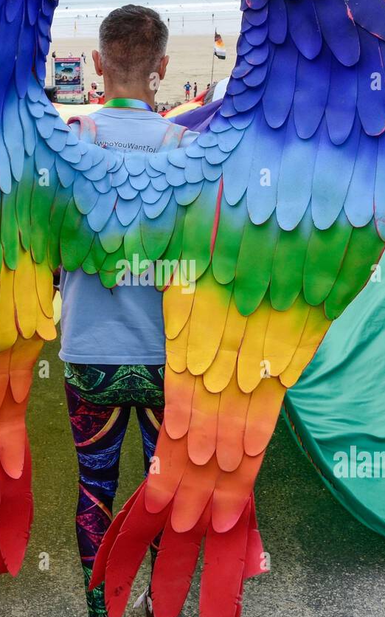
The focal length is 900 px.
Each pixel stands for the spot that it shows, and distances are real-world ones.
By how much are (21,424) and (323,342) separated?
1.67 m

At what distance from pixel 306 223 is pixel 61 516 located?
1614mm

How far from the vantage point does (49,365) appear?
4342 mm

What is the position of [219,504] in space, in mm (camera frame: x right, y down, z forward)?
(62, 455, 2090)

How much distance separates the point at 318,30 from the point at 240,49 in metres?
0.17

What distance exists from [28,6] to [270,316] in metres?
0.86

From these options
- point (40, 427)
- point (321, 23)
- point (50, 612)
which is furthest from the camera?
point (40, 427)

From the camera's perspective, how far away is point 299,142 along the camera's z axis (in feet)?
6.48

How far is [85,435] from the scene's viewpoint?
224 centimetres

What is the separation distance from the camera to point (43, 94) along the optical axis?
78.7 inches

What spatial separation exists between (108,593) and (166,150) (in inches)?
41.4

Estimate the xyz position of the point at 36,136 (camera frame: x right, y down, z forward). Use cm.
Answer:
(-34, -38, 197)

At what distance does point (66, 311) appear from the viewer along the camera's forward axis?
2.16 metres

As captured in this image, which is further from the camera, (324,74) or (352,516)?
(352,516)

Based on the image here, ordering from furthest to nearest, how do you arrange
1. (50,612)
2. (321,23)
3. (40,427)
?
(40,427), (50,612), (321,23)

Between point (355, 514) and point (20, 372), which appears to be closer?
point (20, 372)

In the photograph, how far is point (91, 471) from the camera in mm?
2282

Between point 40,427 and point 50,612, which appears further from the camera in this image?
point 40,427

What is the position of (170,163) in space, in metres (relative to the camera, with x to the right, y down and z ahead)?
(-0.05, -0.33, 2.02)

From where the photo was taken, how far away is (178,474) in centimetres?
207

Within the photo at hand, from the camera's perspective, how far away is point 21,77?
195 cm

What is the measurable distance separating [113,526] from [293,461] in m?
1.56

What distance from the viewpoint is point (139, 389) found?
216 cm
